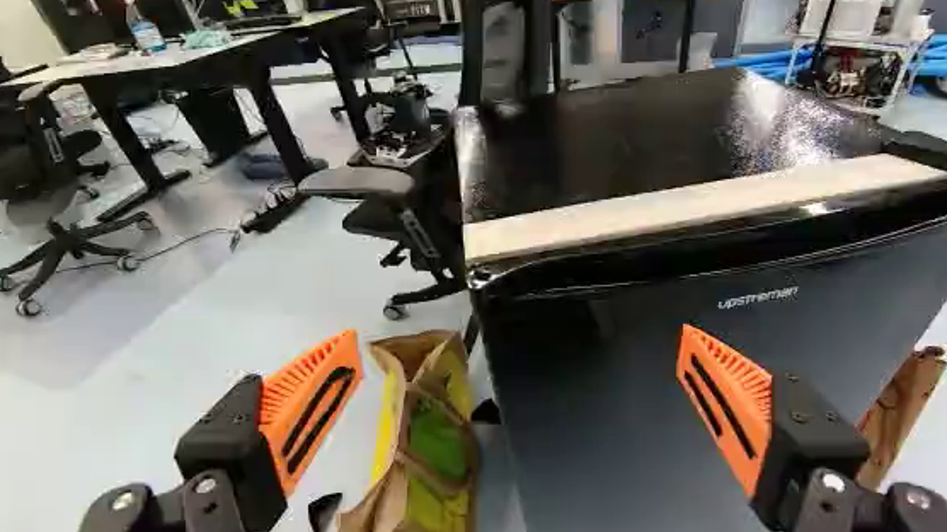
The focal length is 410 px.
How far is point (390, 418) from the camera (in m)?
0.85
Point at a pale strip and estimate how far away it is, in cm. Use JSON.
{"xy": [671, 208], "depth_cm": 33.8}
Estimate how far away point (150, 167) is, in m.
2.37
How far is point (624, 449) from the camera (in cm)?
45.9
